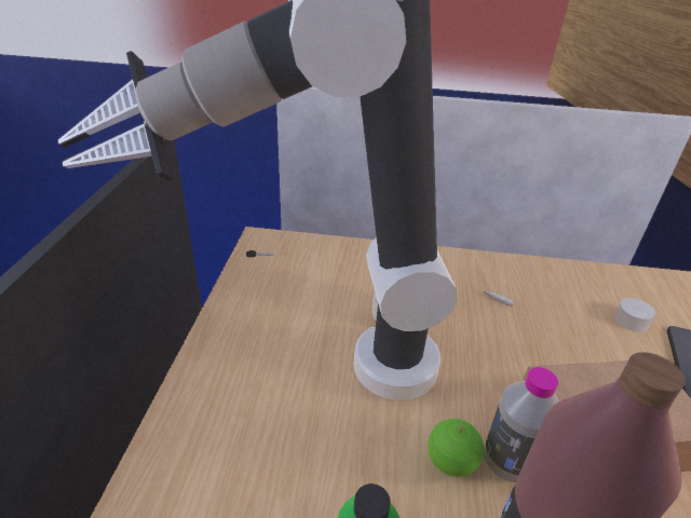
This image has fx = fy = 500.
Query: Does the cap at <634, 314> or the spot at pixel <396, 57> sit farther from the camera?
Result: The cap at <634, 314>.
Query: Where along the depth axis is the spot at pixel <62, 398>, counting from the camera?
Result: Approximately 65 cm.
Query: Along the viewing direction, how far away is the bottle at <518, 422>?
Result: Approximately 51 cm.
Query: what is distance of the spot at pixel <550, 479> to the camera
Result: Approximately 33 cm.
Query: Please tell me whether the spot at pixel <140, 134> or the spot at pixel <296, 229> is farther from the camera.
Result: The spot at pixel <296, 229>.
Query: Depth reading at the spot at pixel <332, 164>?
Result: Approximately 124 cm.
